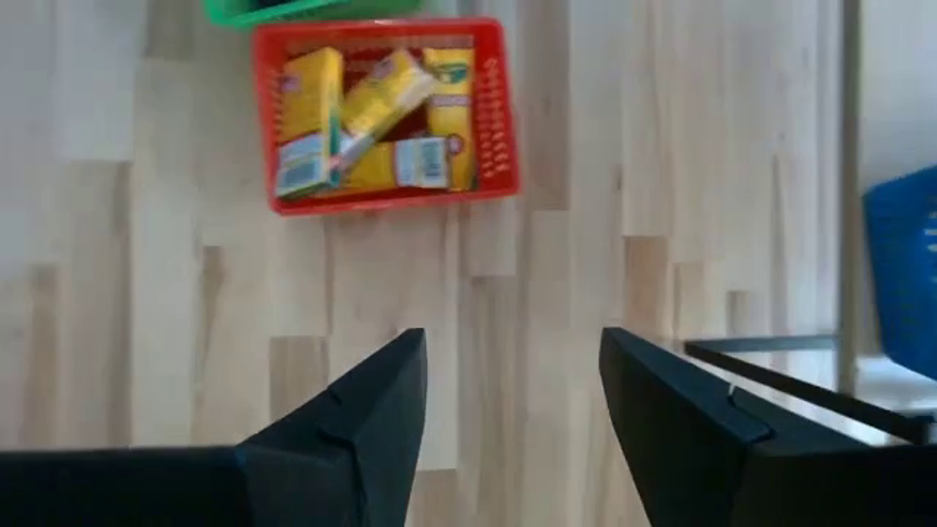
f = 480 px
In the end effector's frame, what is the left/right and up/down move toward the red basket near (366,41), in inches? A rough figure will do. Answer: 3 in to the left; 3 in up.
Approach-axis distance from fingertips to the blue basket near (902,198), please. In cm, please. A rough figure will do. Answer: 12 cm.
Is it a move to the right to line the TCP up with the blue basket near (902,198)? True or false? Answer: True.
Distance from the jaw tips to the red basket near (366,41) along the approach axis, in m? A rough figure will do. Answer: 0.23 m.
